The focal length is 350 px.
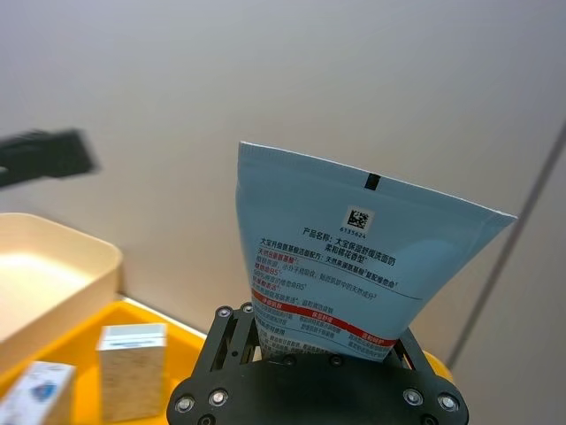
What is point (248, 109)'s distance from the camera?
14.89 inches

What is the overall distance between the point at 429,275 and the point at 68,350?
0.411 m

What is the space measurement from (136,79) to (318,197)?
0.407 metres

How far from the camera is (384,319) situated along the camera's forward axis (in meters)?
0.111

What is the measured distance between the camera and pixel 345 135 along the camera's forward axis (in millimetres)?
348

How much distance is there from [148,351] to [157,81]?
0.300 m

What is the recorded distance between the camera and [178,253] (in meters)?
0.485

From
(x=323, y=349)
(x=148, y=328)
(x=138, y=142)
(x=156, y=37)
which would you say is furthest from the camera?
(x=138, y=142)

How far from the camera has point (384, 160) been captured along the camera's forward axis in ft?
1.121

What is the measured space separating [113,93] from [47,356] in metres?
0.313

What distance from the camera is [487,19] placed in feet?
0.905

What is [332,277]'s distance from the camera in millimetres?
107

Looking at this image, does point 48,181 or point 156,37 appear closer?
point 156,37

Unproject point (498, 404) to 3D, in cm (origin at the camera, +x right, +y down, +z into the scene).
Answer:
(23.3, 21.0, 37.6)

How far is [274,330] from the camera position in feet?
0.399

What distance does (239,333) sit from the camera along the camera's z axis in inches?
5.47

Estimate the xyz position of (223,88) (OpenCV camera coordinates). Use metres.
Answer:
(-0.067, -0.136, 0.381)

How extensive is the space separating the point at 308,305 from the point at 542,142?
28.7cm

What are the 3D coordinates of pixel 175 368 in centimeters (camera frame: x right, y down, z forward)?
(-13.2, 19.0, 41.9)

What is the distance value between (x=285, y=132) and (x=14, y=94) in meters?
0.426

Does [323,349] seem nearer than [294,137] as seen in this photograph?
Yes

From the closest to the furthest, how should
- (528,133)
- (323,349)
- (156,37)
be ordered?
1. (323,349)
2. (528,133)
3. (156,37)

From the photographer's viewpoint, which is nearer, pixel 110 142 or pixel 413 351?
pixel 413 351
